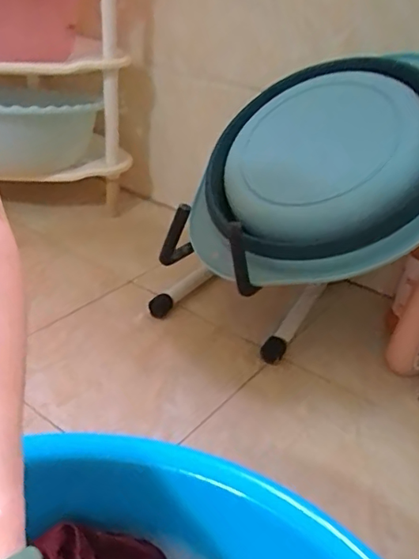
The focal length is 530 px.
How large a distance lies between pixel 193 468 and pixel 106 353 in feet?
1.309

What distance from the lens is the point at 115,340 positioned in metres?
0.790

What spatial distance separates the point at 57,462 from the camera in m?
0.391

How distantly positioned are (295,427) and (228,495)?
307 millimetres

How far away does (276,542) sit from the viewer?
0.348m

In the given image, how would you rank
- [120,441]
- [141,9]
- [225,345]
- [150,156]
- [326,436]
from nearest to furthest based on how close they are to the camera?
[120,441]
[326,436]
[225,345]
[141,9]
[150,156]

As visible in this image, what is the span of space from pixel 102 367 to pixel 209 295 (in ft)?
0.775

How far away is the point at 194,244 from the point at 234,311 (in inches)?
6.34

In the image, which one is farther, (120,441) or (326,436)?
(326,436)

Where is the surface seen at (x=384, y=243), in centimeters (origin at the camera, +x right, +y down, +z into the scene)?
(21.7, -4.4, 65.0)

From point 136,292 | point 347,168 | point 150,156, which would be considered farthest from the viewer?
point 150,156

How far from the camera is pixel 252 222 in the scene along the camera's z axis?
69.2 cm

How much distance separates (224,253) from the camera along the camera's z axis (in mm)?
714

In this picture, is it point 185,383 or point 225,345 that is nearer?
point 185,383

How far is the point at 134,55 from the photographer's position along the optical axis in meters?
1.059

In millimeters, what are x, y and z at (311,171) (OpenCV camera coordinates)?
(144, -151, 745)

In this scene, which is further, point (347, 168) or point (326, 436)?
point (347, 168)

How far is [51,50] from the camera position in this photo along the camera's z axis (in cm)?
104.4

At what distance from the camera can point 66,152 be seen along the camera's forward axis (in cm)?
113.2

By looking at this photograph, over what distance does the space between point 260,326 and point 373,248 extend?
10.01 inches

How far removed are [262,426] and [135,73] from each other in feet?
2.486

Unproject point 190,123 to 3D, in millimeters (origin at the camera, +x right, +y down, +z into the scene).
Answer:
(-38, -306, 1054)

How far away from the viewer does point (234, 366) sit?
0.761m
